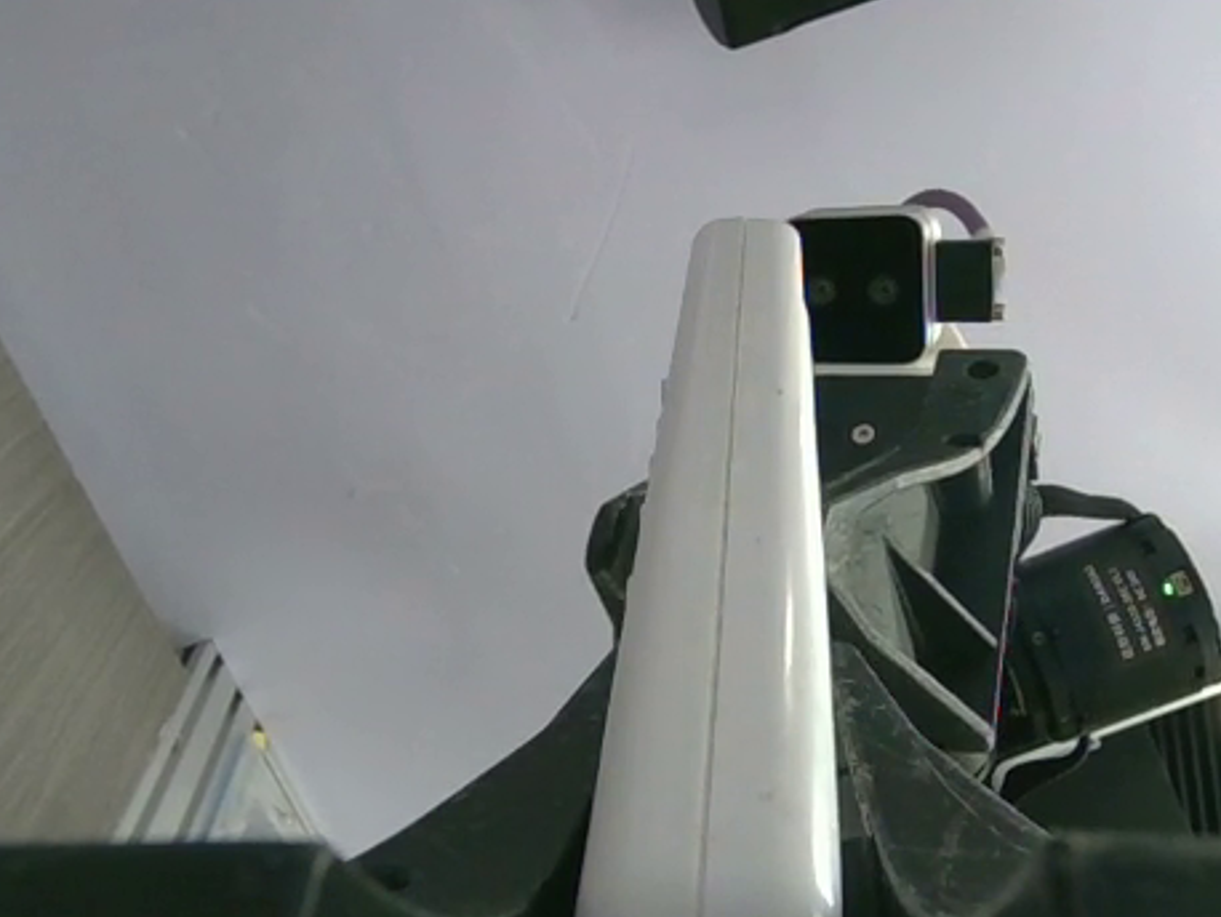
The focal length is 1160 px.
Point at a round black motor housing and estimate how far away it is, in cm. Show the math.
Position in the image: (1118, 649)
Endpoints: (1058, 547), (1128, 714)
Size in the image = √((1128 − 1058)² + (714 − 547)²) = 181 px
True size ≈ 5.2 cm
Distance from the camera = focal length × true size ÷ size in the image = 1160 × 5.2 ÷ 181 = 33.3 cm
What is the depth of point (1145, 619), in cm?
33.1
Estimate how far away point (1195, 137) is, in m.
0.776
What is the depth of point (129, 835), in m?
0.609
